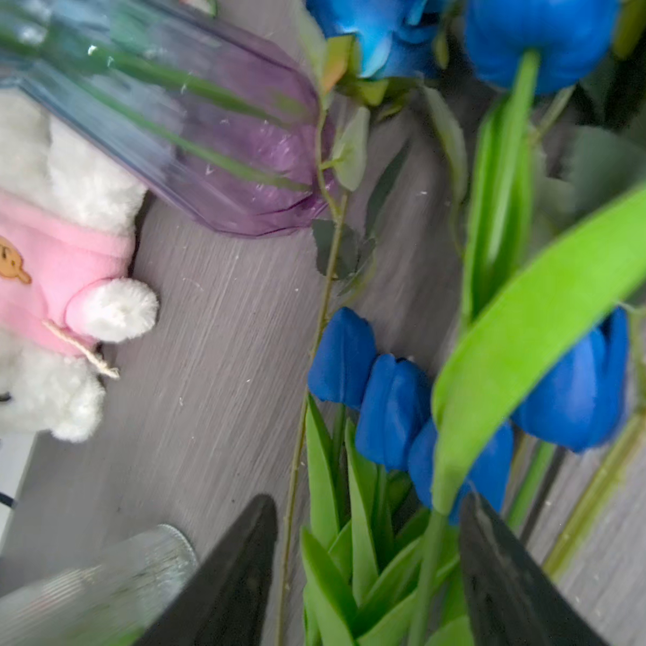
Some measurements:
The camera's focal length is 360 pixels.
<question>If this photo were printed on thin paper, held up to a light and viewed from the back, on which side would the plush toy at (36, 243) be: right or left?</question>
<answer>Right</answer>
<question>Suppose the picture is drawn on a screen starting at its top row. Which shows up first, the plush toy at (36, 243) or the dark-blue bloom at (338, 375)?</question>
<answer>The plush toy</answer>
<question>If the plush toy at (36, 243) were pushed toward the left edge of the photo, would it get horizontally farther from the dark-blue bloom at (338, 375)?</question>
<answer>Yes</answer>
